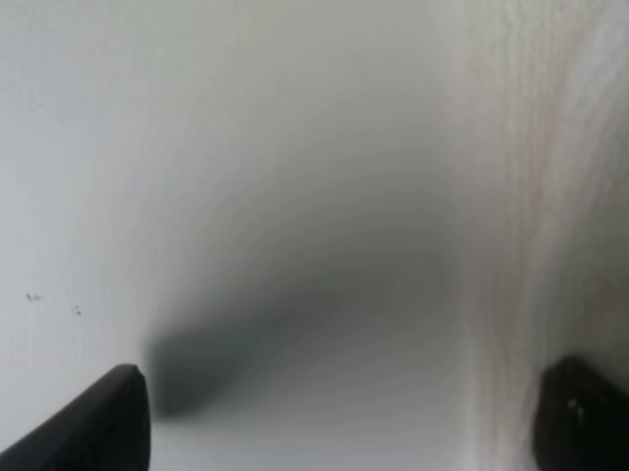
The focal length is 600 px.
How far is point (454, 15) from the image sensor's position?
0.107 metres

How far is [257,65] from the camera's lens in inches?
4.37

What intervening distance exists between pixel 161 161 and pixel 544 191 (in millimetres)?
74

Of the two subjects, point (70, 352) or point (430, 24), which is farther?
point (70, 352)

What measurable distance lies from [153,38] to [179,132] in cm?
1.7

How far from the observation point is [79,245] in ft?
0.403

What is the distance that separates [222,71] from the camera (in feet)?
0.366

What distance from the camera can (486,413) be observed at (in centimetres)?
12.9

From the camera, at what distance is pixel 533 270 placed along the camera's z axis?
120 mm

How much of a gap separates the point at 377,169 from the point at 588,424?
5.6 centimetres

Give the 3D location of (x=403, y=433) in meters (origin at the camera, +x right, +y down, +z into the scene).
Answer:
(0.020, 0.044, 0.133)

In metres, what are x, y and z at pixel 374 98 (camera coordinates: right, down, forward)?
(0.011, -0.025, 0.112)

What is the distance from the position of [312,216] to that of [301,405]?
1.71 inches

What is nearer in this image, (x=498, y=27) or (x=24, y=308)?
(x=498, y=27)

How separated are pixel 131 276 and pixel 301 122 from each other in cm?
4.8

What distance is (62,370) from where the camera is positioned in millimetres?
131

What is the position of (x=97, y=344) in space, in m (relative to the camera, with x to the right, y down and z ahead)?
(-0.046, 0.024, 0.129)

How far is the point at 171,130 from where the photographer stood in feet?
0.378

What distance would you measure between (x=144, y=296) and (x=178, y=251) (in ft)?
0.041

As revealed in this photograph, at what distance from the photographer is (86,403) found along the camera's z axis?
0.092m
